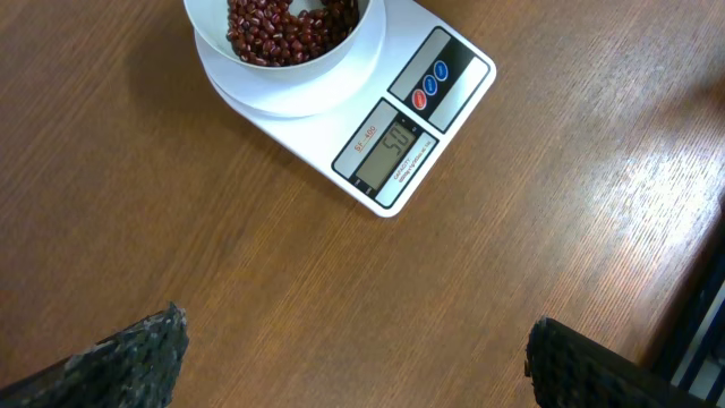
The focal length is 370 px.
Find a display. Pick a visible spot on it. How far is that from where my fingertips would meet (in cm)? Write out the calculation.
Where the fingertips would meet: at (359, 335), depth ≈ 9.5 cm
Display: at (397, 142), depth ≈ 28.3 cm
Forward = object depth − fingertip depth = 28.3 − 9.5 = 18.8 cm
Right of the fingertips ≈ 2.7 cm
Down from the fingertips ≈ -8.2 cm
Total distance = √(forward² + right² + down²) = √(18.8² + 2.7² + (-8.2)²) = 20.7 cm
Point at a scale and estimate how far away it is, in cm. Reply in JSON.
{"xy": [368, 120], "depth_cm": 28.1}
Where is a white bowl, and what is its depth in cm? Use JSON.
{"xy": [210, 27], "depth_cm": 24.3}
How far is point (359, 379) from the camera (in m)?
0.281
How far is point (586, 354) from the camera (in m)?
0.076
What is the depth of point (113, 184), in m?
0.300
